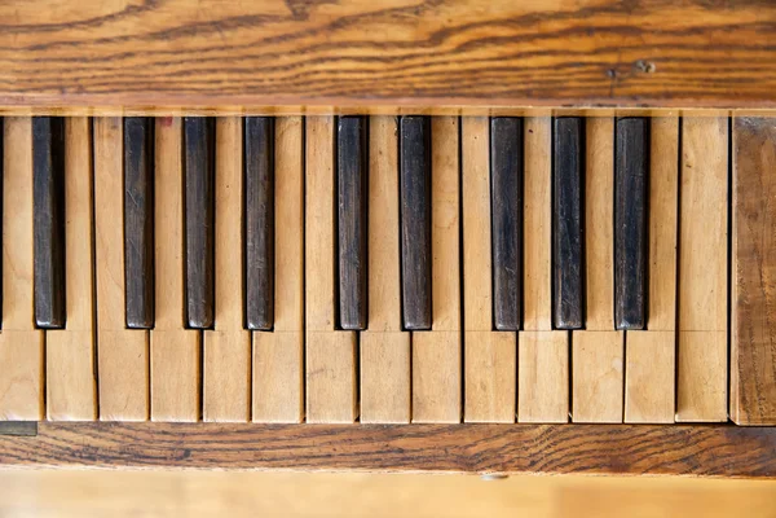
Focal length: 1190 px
size winner the piano key at [445, 288] or the black key at [417, 222] = piano key
the black key at [417, 222] grip opening (metres) = 0.013
required jaw opening for the worn black key at [260, 220] (metres) = 0.013
